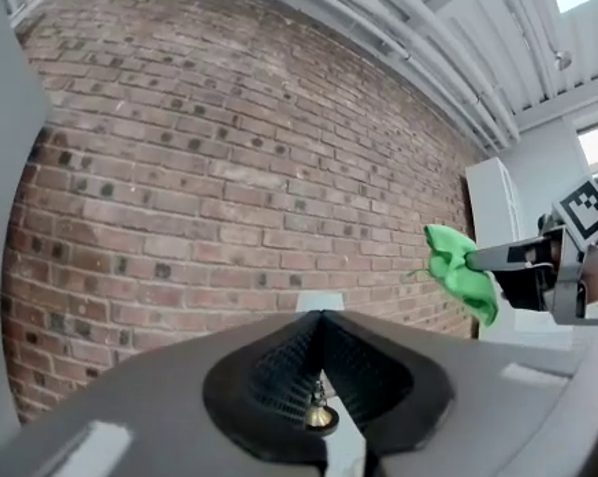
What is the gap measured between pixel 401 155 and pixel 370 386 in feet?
3.755

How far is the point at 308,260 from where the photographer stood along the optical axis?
657 mm

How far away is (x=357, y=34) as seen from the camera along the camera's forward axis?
0.957 m

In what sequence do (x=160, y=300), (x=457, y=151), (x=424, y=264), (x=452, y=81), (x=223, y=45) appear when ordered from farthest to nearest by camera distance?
(x=457, y=151) > (x=452, y=81) > (x=424, y=264) > (x=223, y=45) > (x=160, y=300)

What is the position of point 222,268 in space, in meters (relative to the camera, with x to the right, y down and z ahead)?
(-0.204, 0.082, 0.545)

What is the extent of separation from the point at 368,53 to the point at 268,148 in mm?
1134

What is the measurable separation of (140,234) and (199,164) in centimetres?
24.1

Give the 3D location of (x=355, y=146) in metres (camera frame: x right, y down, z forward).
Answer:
(0.237, -0.393, 0.806)

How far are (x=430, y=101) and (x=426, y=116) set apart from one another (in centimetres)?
32.2

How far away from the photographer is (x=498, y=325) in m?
1.005

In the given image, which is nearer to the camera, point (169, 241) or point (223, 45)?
point (169, 241)

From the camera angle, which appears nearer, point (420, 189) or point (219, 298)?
point (219, 298)

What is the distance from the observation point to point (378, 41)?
0.975 meters

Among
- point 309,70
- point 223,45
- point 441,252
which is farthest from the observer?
point 309,70

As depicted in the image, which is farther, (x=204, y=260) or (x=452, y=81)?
(x=452, y=81)

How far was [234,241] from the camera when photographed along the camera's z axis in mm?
566

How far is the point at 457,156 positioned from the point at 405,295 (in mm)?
1387

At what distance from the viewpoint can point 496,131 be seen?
1.466 metres

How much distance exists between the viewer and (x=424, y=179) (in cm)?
103.6

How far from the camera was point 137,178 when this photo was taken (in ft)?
1.526

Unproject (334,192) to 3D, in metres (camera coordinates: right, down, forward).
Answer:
(0.129, -0.170, 0.731)

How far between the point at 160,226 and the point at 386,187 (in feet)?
2.838

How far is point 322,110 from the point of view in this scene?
75.1 cm
